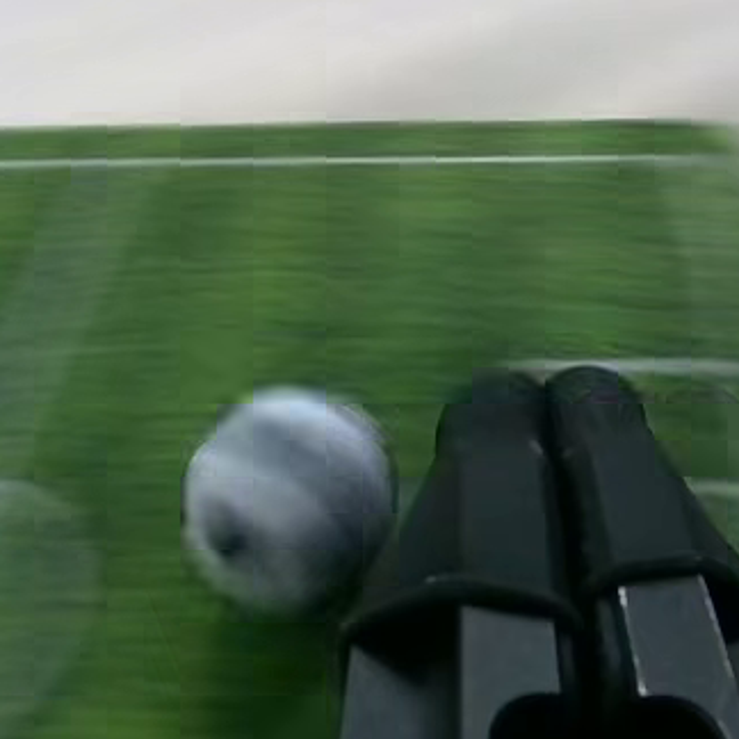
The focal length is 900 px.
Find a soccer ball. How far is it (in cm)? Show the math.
Position in the image: (288, 498)
Edges: (206, 581), (369, 418)
Span in pixels = √((369 - 206)² + (581 - 418)²) = 231 px
Physical span ≈ 2.5 cm
Distance = focal length × physical span / span in pixels = 900 × 2.5 / 231 = 9.7 cm
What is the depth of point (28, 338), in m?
0.133
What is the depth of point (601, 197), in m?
0.150
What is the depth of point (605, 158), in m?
0.158
